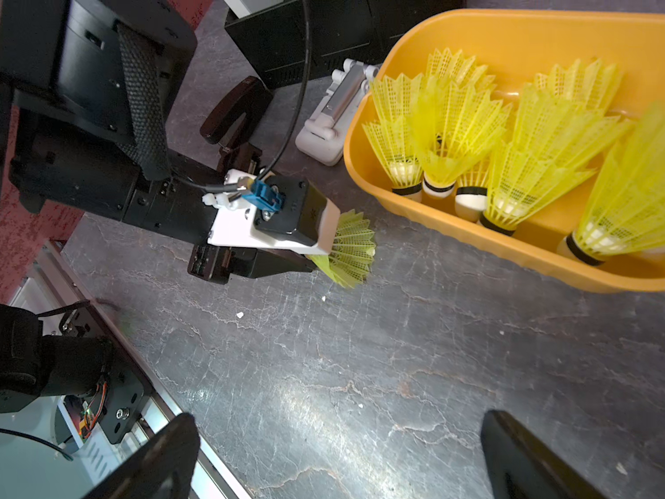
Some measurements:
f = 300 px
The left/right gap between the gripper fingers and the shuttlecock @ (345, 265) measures 0.4cm to the right.
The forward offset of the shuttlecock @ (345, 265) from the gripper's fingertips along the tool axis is 16.6cm.
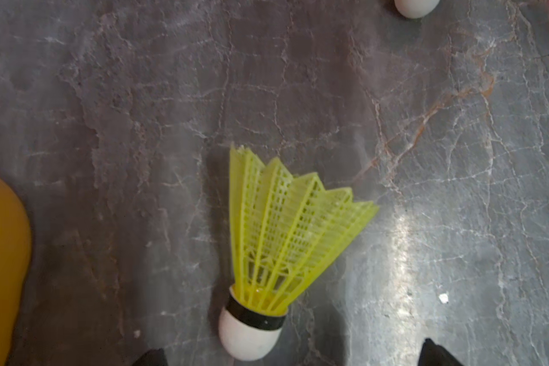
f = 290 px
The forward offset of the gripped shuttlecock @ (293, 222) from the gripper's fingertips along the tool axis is 2.2cm.
